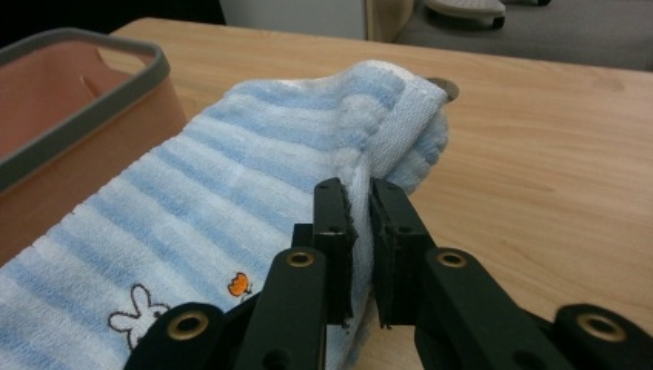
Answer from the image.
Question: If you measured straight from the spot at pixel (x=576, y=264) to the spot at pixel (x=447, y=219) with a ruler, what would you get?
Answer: Approximately 3 in

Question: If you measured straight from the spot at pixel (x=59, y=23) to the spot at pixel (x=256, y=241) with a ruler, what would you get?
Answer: Approximately 62 in

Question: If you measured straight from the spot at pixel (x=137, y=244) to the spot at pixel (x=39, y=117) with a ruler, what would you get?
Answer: Approximately 13 in

